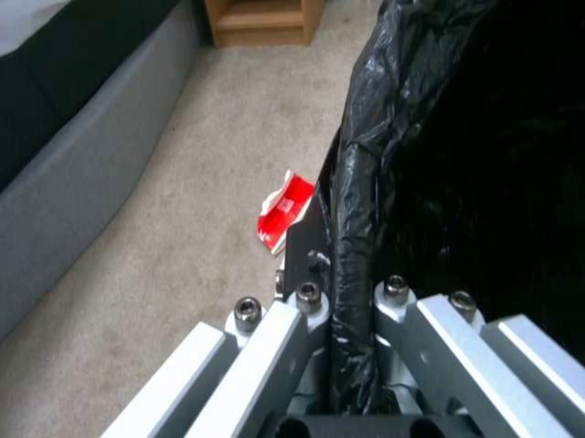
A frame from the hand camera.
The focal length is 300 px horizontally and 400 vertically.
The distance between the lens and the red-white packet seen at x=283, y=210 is 63.5 cm.
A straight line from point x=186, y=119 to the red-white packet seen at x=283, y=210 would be 49.7 cm long.
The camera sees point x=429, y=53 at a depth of 11.4 cm.
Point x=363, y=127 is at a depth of 11.1 cm.
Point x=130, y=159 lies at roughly 75.9 cm from the camera.
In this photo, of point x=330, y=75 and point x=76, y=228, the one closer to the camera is point x=76, y=228.
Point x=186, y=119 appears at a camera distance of 94.2 cm.
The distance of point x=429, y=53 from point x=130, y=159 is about 80.1 cm.
